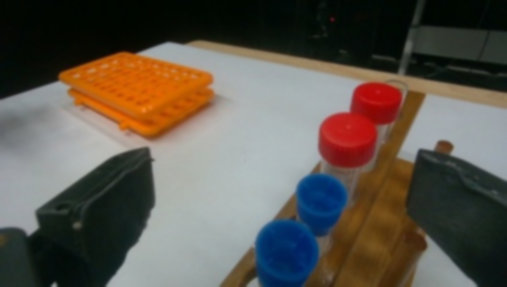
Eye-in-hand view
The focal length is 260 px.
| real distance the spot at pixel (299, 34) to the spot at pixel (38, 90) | 1393 millimetres. |
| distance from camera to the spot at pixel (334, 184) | 87 millimetres. |
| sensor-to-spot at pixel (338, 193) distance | 86 millimetres. |
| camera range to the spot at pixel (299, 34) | 1568 millimetres. |
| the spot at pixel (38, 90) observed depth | 498 millimetres. |
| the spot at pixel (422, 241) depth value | 120 millimetres. |
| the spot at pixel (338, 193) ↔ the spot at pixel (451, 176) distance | 31 millimetres. |
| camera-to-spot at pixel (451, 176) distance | 67 millimetres. |
